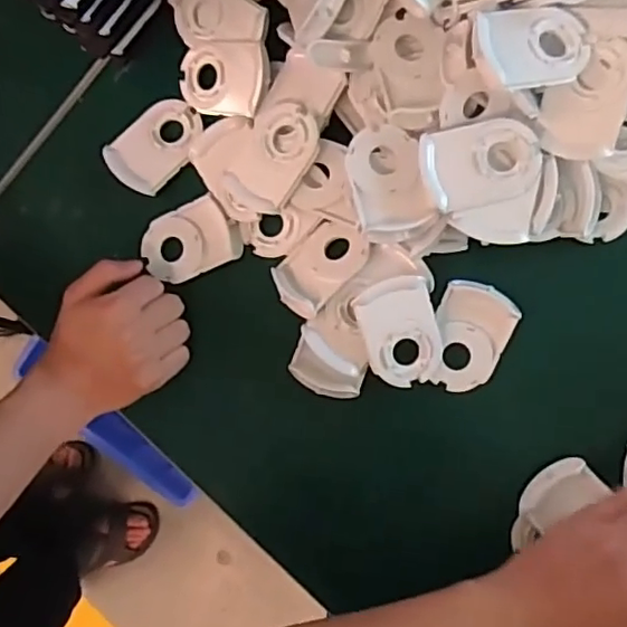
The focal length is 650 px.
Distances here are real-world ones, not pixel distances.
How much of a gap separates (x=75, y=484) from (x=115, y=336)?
1.036 metres

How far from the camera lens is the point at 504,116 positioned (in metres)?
0.475

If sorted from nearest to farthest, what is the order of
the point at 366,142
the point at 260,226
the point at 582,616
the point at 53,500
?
1. the point at 582,616
2. the point at 366,142
3. the point at 260,226
4. the point at 53,500

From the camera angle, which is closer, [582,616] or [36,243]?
[582,616]

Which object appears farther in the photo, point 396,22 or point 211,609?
point 211,609

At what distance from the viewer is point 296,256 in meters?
0.531

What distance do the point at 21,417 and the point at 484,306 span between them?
0.351 meters

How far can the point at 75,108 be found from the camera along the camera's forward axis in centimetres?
57.0

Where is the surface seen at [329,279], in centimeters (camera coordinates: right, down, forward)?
(1.2, -2.6, 51.4)

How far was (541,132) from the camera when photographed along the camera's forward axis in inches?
18.63

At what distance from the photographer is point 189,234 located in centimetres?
54.2

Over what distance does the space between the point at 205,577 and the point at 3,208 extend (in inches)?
42.39

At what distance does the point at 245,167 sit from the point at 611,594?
1.270 ft

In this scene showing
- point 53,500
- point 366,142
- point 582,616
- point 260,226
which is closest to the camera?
point 582,616

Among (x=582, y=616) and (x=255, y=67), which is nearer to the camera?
(x=582, y=616)

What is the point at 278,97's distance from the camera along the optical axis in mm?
523

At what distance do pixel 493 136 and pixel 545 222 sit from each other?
0.072 m

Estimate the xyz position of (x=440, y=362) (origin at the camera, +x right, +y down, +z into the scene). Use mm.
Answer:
(99, 38, 505)

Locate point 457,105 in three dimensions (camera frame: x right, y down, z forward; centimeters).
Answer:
(10.3, -14.8, 46.7)

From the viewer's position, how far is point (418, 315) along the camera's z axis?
0.498 meters

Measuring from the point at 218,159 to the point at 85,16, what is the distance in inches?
5.63

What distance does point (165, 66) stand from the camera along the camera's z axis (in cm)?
55.9

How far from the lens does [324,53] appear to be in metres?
0.478
